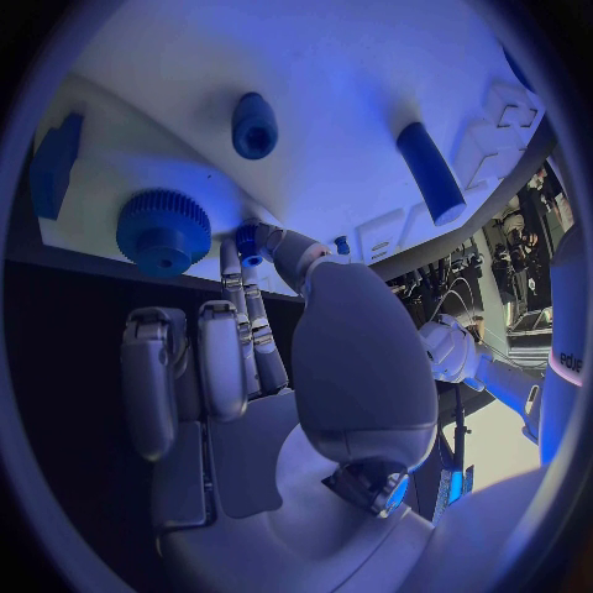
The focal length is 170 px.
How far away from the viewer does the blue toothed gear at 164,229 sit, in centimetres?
About 7.4cm.

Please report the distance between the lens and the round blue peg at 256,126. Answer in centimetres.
About 3.9cm.

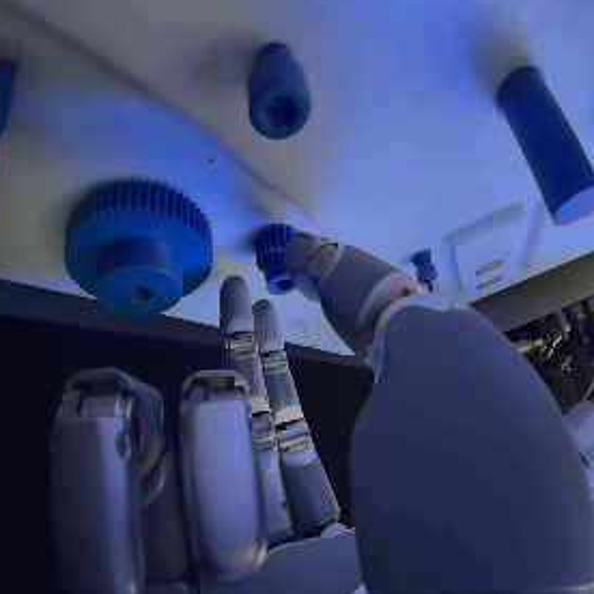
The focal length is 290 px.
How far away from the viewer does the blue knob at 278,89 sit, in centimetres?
About 5.9cm.

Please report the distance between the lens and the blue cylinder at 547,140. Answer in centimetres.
About 5.9cm.

